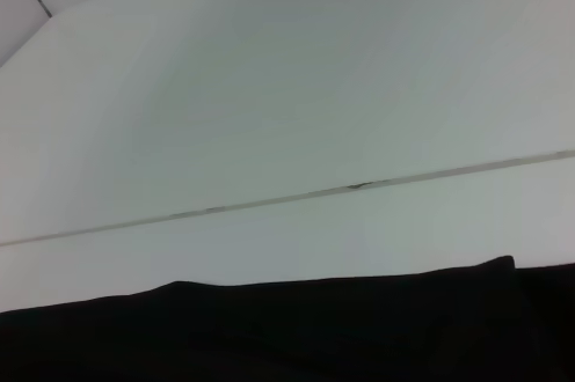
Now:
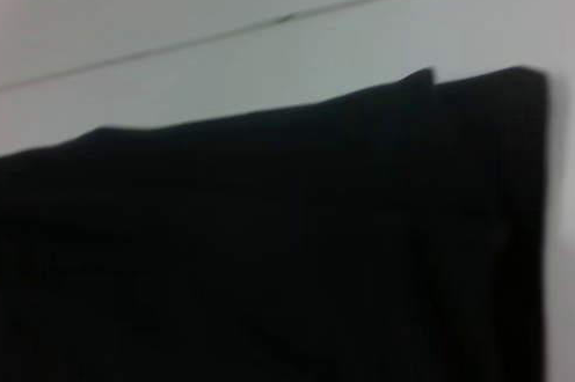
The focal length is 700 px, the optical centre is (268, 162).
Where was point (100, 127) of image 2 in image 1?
[177, 281]
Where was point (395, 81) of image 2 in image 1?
[475, 265]
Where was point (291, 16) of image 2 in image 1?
[366, 185]
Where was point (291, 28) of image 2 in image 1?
[366, 197]
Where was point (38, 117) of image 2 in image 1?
[117, 264]
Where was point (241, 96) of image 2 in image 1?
[316, 261]
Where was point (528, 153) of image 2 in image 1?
out of view
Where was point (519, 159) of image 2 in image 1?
out of view
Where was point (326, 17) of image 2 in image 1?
[400, 190]
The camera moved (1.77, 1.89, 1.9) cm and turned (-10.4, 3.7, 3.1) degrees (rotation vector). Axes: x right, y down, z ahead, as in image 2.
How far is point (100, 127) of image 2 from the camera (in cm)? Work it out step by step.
Same point in image 1: (177, 281)
Lens distortion: small
Corrected for the turn = (177, 281) rotated by (10.4, -3.7, -3.1) degrees = (135, 159)
Parallax in x = 135 - 100 = 35 px
Pixels from centre = 135 - 268 = -133 px
Depth = (focal length · move right - pixels from centre · move ahead) / parallax = (700 · 1.77 - (-133) · 1.9) / 35 = (1239 - (-252.7)) / 35 = 1491.7 / 35 = 42.6 cm
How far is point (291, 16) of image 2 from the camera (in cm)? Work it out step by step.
Same point in image 1: (366, 185)
Lens distortion: small
Corrected for the turn = (366, 185) rotated by (10.4, -3.7, -3.1) degrees = (319, 53)
Parallax in y = 53 - 16 = 37 px
Pixels from centre = 53 - 162 = -109 px
Depth = (focal length · move down - pixels from centre · move ahead) / parallax = (700 · 1.89 - (-109) · 1.9) / 37 = (1323 - (-207.1)) / 37 = 1530.1 / 37 = 41.4 cm
